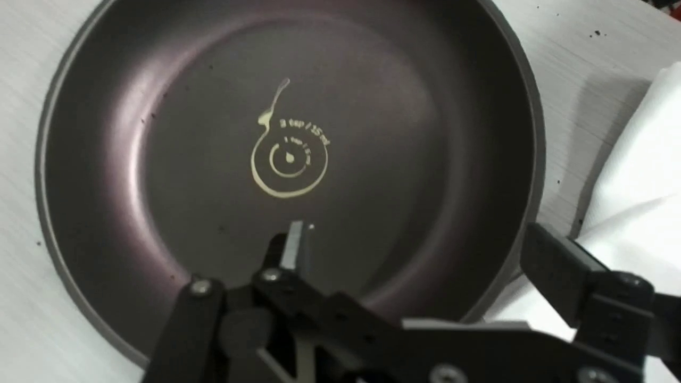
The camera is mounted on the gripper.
[INFO] range to the point at x=256, y=82: 12.1 inches.
[INFO] the point at x=197, y=87 camera range: 12.2 inches.
[INFO] measured distance the point at x=325, y=90 to the point at x=99, y=55: 6.4 inches.
[INFO] the point at x=325, y=90 depth estimate: 11.9 inches.
[INFO] closer to camera (the point at x=593, y=344 vs the point at x=609, y=230): The point at x=593, y=344.
[INFO] the point at x=99, y=55 depth value: 10.9 inches.
[INFO] lens-to-point at x=466, y=173 distance: 11.1 inches.
[INFO] dist the point at x=466, y=173 to the point at x=609, y=230: 3.7 inches.
